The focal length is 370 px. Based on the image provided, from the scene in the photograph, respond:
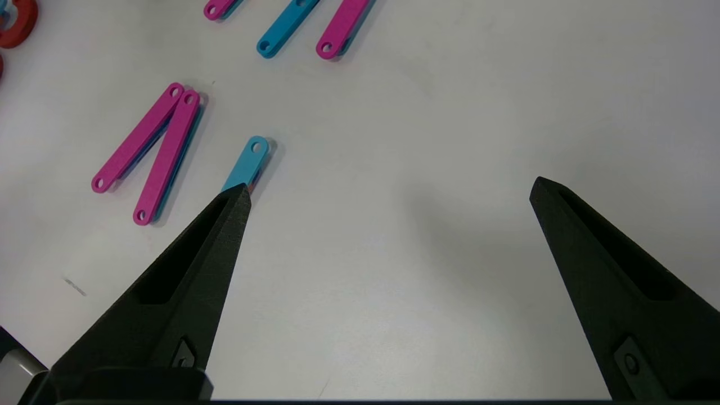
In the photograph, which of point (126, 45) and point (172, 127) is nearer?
point (172, 127)

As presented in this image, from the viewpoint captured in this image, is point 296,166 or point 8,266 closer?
point 296,166

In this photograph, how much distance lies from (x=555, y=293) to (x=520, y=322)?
0.03 metres

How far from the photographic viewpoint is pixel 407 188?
0.27m

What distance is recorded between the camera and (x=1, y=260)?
0.37m

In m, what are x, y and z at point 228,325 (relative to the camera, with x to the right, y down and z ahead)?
(-0.106, 0.094, 0.289)

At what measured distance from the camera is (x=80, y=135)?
0.38 m

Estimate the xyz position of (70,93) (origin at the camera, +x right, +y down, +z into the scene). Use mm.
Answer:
(-316, -123, 392)

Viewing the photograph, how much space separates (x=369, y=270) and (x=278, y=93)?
0.567 ft

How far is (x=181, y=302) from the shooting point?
0.258ft

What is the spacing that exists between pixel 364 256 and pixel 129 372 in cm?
21.2

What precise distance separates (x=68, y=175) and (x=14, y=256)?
0.10 m

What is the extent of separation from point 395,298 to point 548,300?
0.10 m

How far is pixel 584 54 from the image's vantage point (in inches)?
10.05

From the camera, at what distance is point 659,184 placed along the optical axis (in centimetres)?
22.8

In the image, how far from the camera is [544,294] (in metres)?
0.23

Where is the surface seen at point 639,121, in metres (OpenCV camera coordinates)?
(0.182, -0.057, 0.238)

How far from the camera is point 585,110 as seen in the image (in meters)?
0.25

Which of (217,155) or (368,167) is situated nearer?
(368,167)

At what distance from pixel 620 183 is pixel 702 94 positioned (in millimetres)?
76

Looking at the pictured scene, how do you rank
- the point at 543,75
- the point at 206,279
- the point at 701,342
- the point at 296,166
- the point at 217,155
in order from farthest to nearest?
the point at 217,155, the point at 296,166, the point at 543,75, the point at 206,279, the point at 701,342

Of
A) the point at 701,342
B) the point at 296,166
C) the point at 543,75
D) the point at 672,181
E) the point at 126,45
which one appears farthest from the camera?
the point at 126,45

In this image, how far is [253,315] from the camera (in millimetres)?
285
